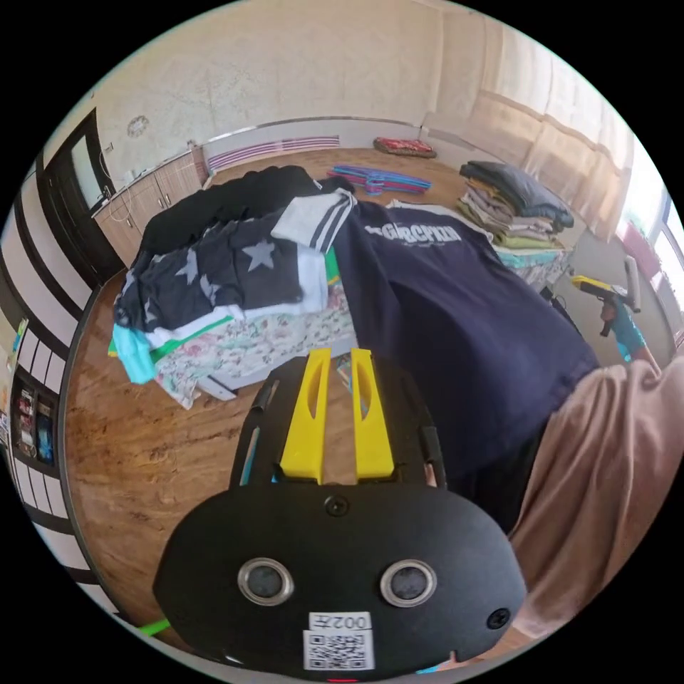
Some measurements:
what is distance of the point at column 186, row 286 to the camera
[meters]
0.322 m or so.
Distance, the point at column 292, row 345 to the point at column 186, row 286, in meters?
~0.341 m
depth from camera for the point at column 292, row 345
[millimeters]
Approximately 598 mm.
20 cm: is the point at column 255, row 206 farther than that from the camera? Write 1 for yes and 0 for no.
1
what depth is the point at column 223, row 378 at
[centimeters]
Roughly 68.3 cm from the viewpoint.
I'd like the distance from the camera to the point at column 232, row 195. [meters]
It's about 0.493 m away.
